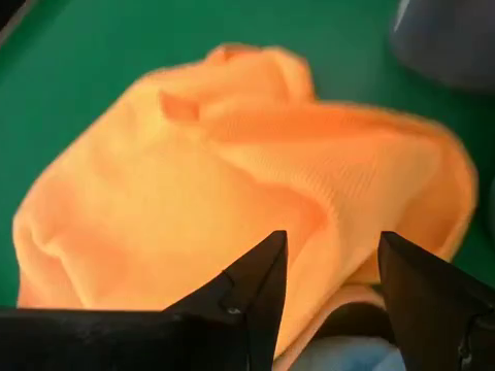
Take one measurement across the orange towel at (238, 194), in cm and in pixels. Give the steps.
Actual size ≈ 24.6 cm
Opposite edges: (56, 159), (461, 237)
Apparent size = √((461 − 56)² + (237 − 159)²) = 412 px
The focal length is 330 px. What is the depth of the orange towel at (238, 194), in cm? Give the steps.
Distance = focal length × actual size ÷ apparent size = 330 × 24.6 ÷ 412 = 19.7 cm
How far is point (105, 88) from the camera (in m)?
0.224
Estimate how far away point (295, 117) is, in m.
0.172
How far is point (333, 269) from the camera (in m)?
0.154
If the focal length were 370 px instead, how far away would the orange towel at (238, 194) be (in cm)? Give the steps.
Distance = focal length × actual size ÷ apparent size = 370 × 24.6 ÷ 412 = 22.1 cm
